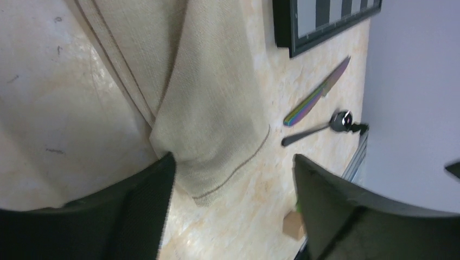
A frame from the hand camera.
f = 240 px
the soft beige-cream cloth napkin @ (x=174, y=44) lateral side vs the fingertips ... Left
the small wooden block @ (x=293, y=222) separation from fingertips ... 21.4 cm
sensor-to-soft beige-cream cloth napkin @ (x=174, y=44) distance ... 13.3 cm
